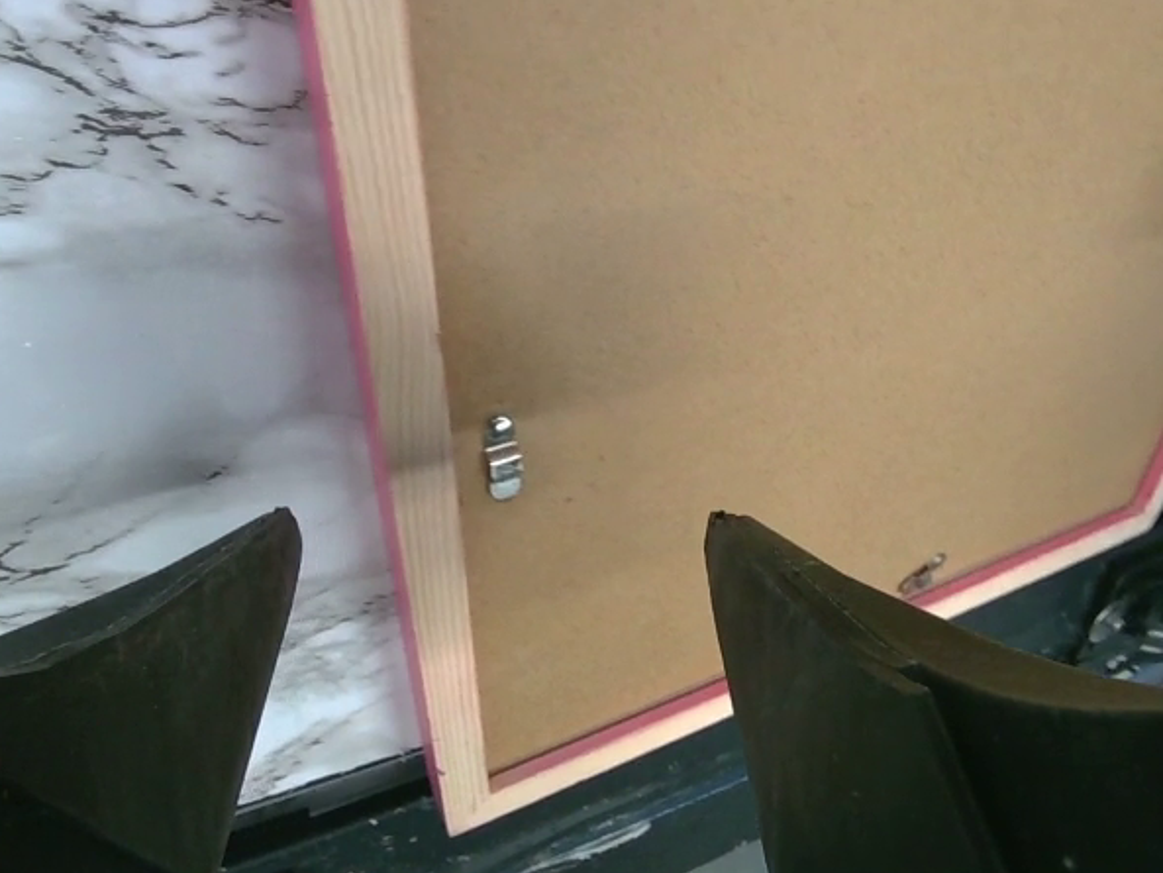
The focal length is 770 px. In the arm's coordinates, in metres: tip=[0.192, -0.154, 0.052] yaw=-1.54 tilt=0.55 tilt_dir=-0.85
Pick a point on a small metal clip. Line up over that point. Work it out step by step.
Small metal clip: at (503, 458)
Going straight down, the gripper lands at: (455, 458)
Offset right in the image ~ 0.015 m
Offset up in the image ~ -0.009 m
Image right, in the arm's axes = (cos(yaw), sin(yaw)) = (cos(-1.54), sin(-1.54)) = (0.031, -1.000)
Image up, in the arm's axes = (-sin(yaw), cos(yaw)) = (1.000, 0.031)
Move = offset right * image right + offset up * image up = 0.015 * (0.031, -1.000) + (-0.009) * (1.000, 0.031) = (-0.009, -0.015) m
Target = tip + move = (0.192, -0.154) + (-0.009, -0.015) = (0.183, -0.169) m
Distance to move = sqrt((-0.009)**2 + (-0.015)**2) = 0.017 m
Lined up before moving (within 0.02 m)? 0.017 < 0.02, so yes
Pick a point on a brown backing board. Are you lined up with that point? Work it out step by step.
Brown backing board: at (795, 232)
Going straight down, the gripper lands at: (455, 458)
Offset right in the image ~ 0.096 m
Offset up in the image ~ 0.037 m
Image right, in the arm's axes = (cos(yaw), sin(yaw)) = (cos(-1.54), sin(-1.54)) = (0.031, -1.000)
Image up, in the arm's axes = (-sin(yaw), cos(yaw)) = (1.000, 0.031)
Move = offset right * image right + offset up * image up = 0.096 * (0.031, -1.000) + 0.037 * (1.000, 0.031) = (0.040, -0.095) m
Target = tip + move = (0.192, -0.154) + (0.040, -0.095) = (0.232, -0.249) m
Distance to move = sqrt(0.040**2 + (-0.095)**2) = 0.103 m
Lined up (within 0.02 m)? 0.103 >= 0.02, so no
